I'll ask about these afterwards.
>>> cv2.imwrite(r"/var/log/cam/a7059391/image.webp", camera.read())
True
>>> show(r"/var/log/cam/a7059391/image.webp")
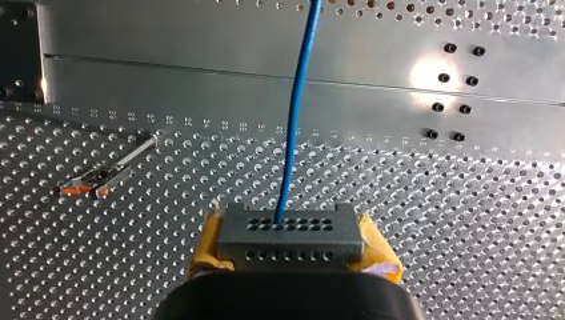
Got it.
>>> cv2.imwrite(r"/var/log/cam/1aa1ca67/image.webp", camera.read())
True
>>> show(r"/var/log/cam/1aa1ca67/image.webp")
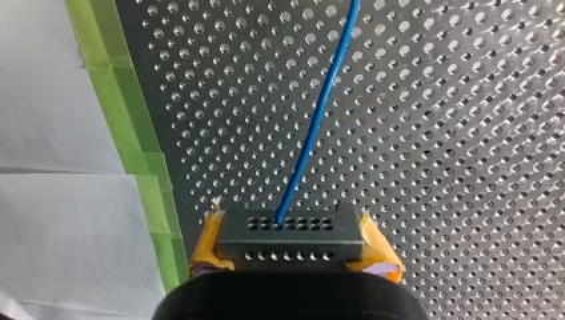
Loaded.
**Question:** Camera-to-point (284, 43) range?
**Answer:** 36.2 cm

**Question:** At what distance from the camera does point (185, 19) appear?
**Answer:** 36.5 cm

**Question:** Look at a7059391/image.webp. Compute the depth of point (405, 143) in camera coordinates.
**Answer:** 44.5 cm

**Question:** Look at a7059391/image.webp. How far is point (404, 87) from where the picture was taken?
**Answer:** 42.6 cm

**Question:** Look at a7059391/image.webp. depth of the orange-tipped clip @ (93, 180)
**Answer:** 30.4 cm

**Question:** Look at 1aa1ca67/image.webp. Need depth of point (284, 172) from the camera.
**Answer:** 42.3 cm

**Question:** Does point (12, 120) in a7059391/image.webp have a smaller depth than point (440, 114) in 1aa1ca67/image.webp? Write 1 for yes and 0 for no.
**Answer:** 0

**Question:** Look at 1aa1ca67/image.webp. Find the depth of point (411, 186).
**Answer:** 40.8 cm

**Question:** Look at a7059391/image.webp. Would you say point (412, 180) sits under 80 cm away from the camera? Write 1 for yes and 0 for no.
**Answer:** 1

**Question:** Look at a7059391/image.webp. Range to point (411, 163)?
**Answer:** 45.2 cm

